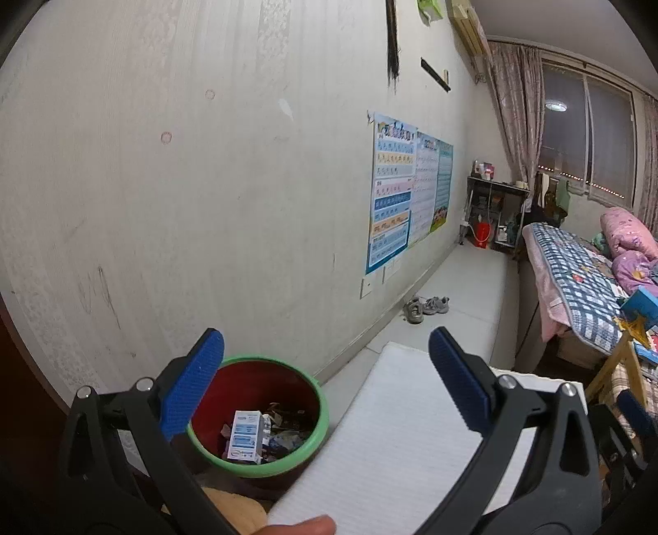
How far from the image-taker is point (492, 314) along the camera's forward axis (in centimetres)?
131.8

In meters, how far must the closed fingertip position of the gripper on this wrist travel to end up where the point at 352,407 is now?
0.338

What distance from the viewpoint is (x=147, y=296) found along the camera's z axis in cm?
36.1

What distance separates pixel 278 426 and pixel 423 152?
4.092 ft

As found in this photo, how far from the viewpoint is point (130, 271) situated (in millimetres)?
327

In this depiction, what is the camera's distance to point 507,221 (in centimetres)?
229.0

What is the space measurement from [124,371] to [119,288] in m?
0.178

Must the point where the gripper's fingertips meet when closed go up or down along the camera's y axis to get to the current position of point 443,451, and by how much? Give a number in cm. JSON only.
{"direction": "down", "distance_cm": 27.0}

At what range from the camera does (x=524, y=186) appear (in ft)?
6.081

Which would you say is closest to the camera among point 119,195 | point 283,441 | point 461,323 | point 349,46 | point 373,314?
point 119,195

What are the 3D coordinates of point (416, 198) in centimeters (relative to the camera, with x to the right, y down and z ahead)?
(43.9, -29.8, 117.3)

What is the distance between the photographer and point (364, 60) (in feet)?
1.972

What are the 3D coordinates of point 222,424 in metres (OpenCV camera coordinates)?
(-0.223, 0.353, 0.420)

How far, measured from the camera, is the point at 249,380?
45.4 cm

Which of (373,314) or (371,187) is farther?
(373,314)

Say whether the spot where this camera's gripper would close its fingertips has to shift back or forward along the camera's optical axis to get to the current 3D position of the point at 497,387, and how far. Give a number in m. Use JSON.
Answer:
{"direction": "back", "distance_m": 0.069}

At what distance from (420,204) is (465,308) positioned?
718 millimetres

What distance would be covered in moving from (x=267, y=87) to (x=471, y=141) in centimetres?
247.4

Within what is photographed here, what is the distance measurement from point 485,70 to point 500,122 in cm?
65.8

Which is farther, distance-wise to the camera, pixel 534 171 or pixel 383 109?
pixel 534 171

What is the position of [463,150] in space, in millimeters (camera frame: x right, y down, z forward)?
(1200, -948, 1851)

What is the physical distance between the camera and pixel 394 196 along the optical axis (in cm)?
97.4

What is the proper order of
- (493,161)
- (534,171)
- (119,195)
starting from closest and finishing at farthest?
(119,195), (534,171), (493,161)

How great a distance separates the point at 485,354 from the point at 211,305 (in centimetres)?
122.5

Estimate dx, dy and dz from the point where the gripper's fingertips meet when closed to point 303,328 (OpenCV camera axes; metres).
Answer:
(-0.073, 0.176, 0.614)

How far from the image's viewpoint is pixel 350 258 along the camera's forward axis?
2.748ft
